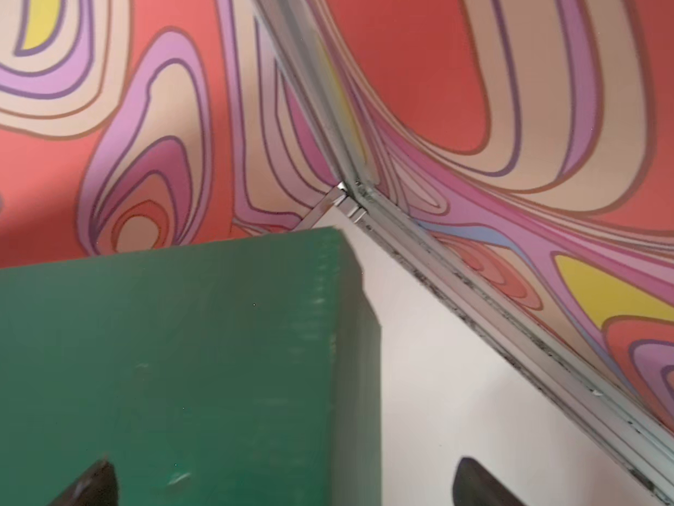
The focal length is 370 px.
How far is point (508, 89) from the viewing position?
21.6 cm

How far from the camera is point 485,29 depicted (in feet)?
0.659

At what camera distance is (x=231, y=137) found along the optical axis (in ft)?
1.361

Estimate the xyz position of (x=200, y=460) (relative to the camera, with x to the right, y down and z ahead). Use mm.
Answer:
(-51, 72, 126)

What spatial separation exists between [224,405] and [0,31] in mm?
310

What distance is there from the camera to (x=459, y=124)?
0.887 ft

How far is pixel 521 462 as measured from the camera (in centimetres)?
37.6

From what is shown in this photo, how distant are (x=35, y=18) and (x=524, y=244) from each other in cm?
41.3

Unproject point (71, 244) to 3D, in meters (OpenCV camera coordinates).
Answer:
(-0.290, -0.009, 0.364)

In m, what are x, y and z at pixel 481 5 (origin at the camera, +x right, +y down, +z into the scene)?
(0.068, -0.111, 0.193)

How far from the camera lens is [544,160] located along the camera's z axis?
0.232 m

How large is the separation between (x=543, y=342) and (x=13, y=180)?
0.539 meters

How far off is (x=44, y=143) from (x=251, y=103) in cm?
20.6

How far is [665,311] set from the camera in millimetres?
248

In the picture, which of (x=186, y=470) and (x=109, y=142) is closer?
(x=186, y=470)

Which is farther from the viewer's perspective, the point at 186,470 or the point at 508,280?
the point at 508,280

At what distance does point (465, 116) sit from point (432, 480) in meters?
0.333

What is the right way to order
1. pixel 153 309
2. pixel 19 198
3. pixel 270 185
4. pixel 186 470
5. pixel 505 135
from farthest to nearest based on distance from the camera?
1. pixel 270 185
2. pixel 19 198
3. pixel 505 135
4. pixel 153 309
5. pixel 186 470

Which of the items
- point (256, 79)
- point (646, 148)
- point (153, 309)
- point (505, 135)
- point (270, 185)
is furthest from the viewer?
point (270, 185)

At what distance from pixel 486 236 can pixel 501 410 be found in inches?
6.82

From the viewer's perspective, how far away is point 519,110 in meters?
0.220

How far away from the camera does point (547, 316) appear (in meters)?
0.388

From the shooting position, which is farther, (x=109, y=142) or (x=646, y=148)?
(x=109, y=142)
